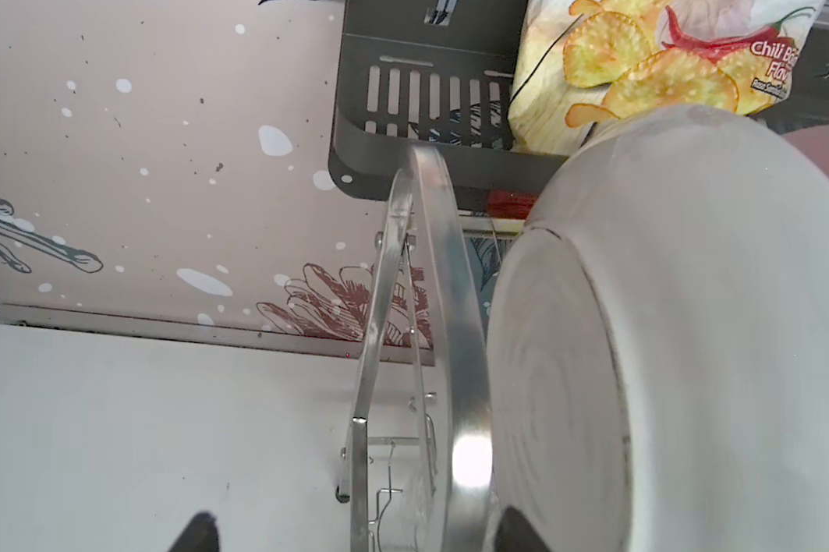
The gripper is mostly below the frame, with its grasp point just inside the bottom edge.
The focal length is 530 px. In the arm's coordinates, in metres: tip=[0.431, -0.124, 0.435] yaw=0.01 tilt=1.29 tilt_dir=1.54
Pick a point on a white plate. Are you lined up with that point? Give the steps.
White plate: at (733, 468)
Going straight down, the gripper lands: below the picture
Gap right in the picture ≈ 0.081 m
Gap up in the picture ≈ 0.014 m
Picture right, in the arm's axes = (cos(yaw), sin(yaw)) = (cos(0.01), sin(0.01)) = (1.000, 0.010)
Picture up, in the arm's axes = (-sin(yaw), cos(yaw)) = (-0.010, 1.000)
Move = gap right · picture right + gap up · picture up = 0.081 · (1.000, 0.010) + 0.014 · (-0.010, 1.000) = (0.081, 0.015) m
New position = tip + move = (0.431, -0.124) + (0.081, 0.015) = (0.512, -0.109) m
Length of the move = √(0.081² + 0.015²) = 0.082 m
Lined up (within 0.02 m)? 0.082 ≥ 0.02, so no
